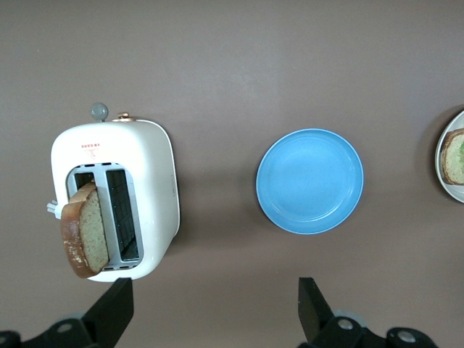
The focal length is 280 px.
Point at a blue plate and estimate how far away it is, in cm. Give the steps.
Location: (311, 181)
Endpoints: (256, 181), (363, 181)
Apparent span = 363 - 256 = 107 px
Physical span: about 19.8 cm
Depth = focal length * physical span / apparent span = 280 * 19.8 / 107 = 51.8 cm
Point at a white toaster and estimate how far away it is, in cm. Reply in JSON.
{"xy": [145, 166], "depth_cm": 36.9}
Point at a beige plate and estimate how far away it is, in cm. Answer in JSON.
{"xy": [441, 174], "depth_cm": 52.0}
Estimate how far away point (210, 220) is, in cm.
54.7
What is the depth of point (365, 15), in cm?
48.4
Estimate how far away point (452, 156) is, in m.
0.51
